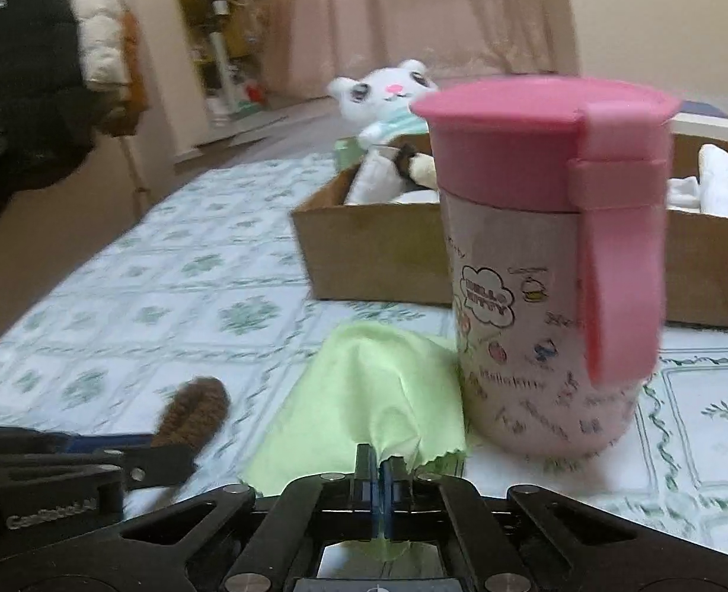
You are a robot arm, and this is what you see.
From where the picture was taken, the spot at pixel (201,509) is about 3 in away.
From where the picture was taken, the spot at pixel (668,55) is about 37 in away.
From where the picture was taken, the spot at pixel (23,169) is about 28 in away.
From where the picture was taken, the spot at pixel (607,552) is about 2 in away.
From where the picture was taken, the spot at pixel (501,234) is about 5 in away.
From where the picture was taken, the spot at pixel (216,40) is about 58 in away.
